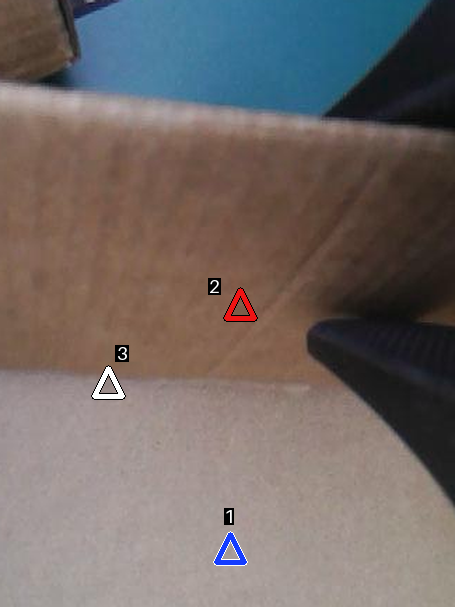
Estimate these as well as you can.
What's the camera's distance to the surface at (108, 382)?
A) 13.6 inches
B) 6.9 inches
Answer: B) 6.9 inches
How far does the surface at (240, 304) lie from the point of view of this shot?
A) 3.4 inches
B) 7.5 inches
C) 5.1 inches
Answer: C) 5.1 inches
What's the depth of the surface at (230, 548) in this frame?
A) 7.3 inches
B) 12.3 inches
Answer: A) 7.3 inches
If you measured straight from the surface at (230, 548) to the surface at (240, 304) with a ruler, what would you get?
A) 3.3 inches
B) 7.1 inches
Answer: A) 3.3 inches
